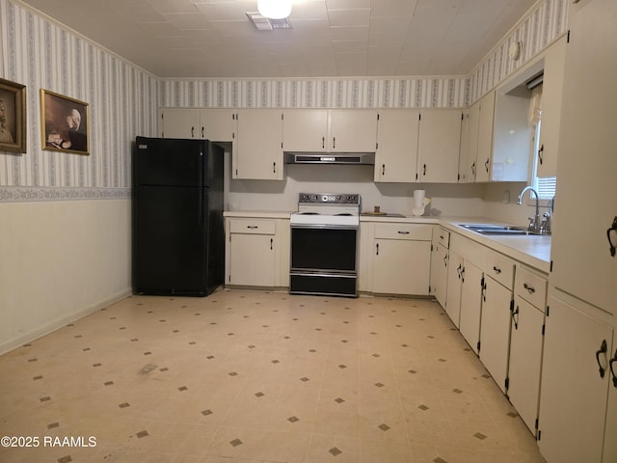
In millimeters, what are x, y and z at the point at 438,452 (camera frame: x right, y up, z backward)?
(587, -1002, -1878)

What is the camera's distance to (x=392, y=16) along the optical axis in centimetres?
304

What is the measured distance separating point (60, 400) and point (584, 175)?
270 cm

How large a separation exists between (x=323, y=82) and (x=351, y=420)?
3757 mm

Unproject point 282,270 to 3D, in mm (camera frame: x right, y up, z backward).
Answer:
(-291, -445, -4727)

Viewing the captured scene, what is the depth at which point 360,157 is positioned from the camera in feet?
15.4

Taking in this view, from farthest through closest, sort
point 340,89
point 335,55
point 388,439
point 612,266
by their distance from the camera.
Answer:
1. point 340,89
2. point 335,55
3. point 388,439
4. point 612,266

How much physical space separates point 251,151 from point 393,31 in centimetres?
218

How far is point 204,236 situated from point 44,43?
2.13m

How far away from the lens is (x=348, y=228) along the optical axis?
14.8 feet

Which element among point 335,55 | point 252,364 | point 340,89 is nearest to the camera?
point 252,364

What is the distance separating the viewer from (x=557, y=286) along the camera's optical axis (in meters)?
1.68

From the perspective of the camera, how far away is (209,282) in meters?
4.56

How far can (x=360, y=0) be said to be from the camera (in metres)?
2.80

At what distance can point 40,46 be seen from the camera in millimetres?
3146

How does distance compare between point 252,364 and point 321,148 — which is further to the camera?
point 321,148

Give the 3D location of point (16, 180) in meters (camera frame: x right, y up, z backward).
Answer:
(-2.07, 0.36, -2.94)

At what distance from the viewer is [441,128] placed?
4.63 meters

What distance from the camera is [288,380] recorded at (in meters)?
2.56

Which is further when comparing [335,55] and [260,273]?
[260,273]

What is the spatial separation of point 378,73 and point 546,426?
379 cm

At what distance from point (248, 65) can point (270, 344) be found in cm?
289

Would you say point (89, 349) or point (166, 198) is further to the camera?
point (166, 198)
